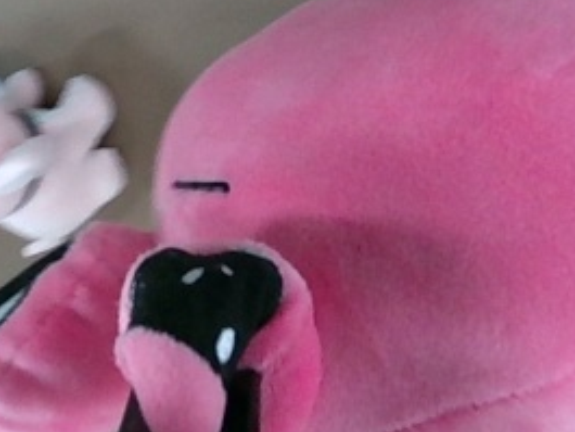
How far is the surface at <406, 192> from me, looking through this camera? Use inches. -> 7.7 in.
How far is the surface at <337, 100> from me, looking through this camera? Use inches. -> 8.1 in.
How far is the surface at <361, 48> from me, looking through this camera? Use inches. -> 8.4 in.
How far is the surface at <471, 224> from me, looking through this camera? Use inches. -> 7.6 in.
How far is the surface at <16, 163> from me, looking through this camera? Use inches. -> 19.2 in.
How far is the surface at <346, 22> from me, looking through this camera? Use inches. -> 8.7 in.
